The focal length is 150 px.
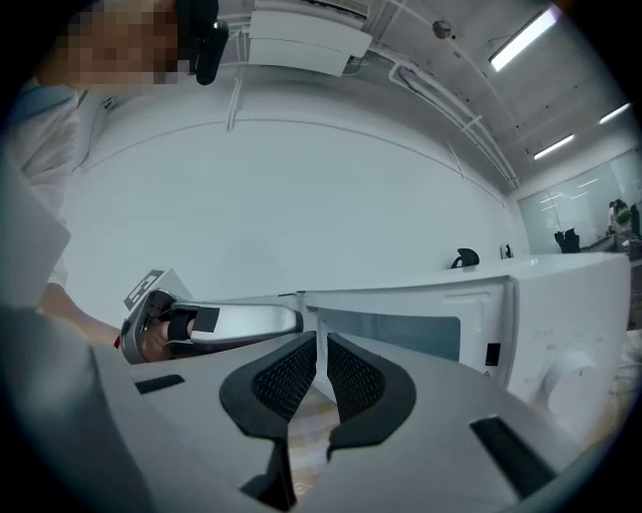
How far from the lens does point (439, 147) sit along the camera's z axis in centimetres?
137.0

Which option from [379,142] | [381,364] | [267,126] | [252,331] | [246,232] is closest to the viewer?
[381,364]

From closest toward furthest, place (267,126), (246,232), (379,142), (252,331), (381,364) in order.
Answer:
(381,364)
(252,331)
(246,232)
(267,126)
(379,142)

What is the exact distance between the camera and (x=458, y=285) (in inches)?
3.94

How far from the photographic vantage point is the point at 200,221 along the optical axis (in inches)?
22.92

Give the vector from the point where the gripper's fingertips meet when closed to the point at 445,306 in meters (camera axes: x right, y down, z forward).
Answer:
(0.115, -0.010, 0.001)

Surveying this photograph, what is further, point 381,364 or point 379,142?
point 379,142

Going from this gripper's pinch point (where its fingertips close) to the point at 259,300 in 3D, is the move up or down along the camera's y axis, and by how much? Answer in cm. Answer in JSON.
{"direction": "down", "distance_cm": 2.9}

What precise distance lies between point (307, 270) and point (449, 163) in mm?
2123

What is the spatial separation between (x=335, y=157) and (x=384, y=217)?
484 mm

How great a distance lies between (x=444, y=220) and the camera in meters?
1.06

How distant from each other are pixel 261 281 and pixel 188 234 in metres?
0.41

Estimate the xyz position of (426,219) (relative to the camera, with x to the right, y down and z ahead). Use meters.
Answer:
(0.777, -0.278, 0.984)

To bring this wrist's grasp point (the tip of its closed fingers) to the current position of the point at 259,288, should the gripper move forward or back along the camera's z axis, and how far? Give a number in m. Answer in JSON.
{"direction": "forward", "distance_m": 0.507}

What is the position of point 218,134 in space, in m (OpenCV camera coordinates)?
(-0.637, -0.751, 0.667)

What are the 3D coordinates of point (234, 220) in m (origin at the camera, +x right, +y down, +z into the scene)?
(-0.403, -0.166, 0.629)

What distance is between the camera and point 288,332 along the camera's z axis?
0.09 m

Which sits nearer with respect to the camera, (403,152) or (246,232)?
(246,232)

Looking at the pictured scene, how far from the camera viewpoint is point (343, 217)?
0.78m

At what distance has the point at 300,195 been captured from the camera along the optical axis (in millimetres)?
737

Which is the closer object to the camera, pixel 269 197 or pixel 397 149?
pixel 269 197

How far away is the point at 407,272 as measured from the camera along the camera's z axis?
0.84 m

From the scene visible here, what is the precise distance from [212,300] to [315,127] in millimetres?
1198

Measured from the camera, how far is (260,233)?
65.2 cm

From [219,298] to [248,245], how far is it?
25.8 cm

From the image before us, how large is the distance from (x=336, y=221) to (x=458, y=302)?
704 mm

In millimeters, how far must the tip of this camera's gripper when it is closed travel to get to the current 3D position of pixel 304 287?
570
